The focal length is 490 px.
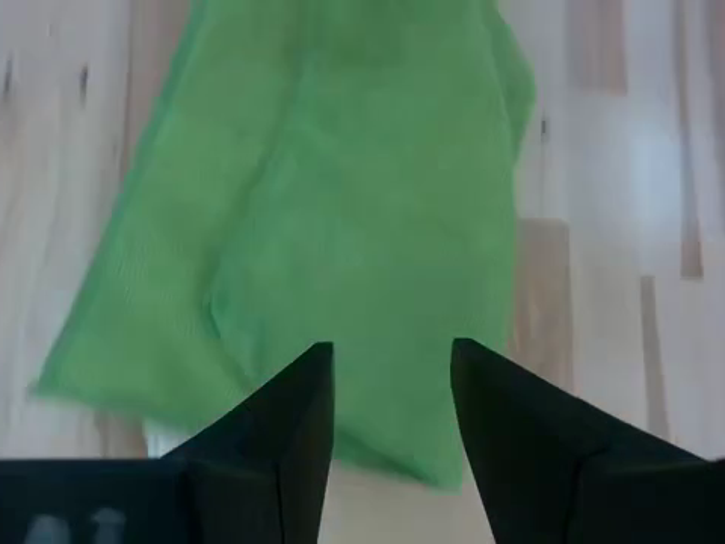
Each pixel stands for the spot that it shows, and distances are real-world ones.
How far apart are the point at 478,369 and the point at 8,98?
0.665 feet

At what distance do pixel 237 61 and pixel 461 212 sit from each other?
12.2 centimetres

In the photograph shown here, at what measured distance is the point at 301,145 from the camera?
215 millimetres

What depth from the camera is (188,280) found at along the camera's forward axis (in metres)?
0.20

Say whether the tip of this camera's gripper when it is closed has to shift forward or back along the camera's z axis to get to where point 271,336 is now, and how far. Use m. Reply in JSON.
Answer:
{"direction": "forward", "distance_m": 0.093}

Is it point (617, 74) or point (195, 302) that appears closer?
point (195, 302)

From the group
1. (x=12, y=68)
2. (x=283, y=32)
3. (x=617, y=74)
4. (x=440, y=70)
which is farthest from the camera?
(x=617, y=74)

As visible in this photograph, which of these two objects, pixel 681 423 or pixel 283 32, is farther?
pixel 681 423

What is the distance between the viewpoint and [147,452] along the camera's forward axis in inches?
7.24

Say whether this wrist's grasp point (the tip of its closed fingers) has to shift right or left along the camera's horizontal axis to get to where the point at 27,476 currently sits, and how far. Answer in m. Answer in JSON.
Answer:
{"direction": "left", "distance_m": 0.031}

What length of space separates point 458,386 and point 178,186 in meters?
0.15

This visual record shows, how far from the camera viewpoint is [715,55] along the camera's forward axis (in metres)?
0.30

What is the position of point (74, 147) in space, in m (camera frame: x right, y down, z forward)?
(-0.114, -0.049, 0.189)

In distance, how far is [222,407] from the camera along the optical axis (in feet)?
0.63

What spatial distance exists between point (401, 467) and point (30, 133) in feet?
0.66

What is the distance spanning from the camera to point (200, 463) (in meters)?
0.04

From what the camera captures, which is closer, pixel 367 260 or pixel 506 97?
pixel 367 260

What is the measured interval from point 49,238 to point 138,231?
0.03 metres

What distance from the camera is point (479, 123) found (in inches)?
9.58

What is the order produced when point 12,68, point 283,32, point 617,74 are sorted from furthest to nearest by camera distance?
point 617,74 > point 283,32 > point 12,68

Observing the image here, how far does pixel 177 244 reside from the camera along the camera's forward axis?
19.6 centimetres

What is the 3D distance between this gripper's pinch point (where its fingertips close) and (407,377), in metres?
0.11

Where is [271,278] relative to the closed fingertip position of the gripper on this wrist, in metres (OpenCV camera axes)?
(-0.045, -0.017, 0.095)

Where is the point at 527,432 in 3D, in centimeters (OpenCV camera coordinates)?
(2.4, 2.3, 7.0)

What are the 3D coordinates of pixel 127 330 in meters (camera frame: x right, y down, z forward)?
(-0.092, 0.023, 0.187)

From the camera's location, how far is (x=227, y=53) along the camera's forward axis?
21.1 centimetres
